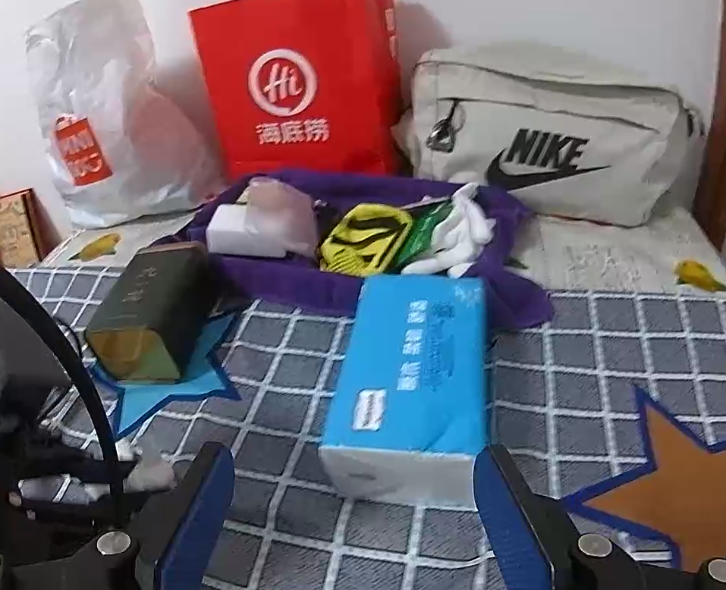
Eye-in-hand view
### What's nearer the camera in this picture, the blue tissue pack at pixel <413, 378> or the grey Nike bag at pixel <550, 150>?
Weighing the blue tissue pack at pixel <413, 378> against the grey Nike bag at pixel <550, 150> for camera distance, the nearer is the blue tissue pack.

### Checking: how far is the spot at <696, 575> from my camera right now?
The spot at <696, 575> sits 60 millimeters from the camera.

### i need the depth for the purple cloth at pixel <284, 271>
In camera coordinates, the purple cloth at pixel <284, 271> has a depth of 406 millimeters.

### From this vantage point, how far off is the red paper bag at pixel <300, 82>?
Seen from the camera, the red paper bag at pixel <300, 82> lies at a depth of 513 millimeters.

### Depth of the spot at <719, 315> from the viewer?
Measured from the camera, the spot at <719, 315> is 327 millimeters away.

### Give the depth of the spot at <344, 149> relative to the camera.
Along the camera's viewing axis, the spot at <344, 149> is 555 millimeters out.

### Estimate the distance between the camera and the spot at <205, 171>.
The camera sees the spot at <205, 171> at a depth of 621 millimeters.

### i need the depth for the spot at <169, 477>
Looking through the camera, the spot at <169, 477> is about 264 millimeters away.

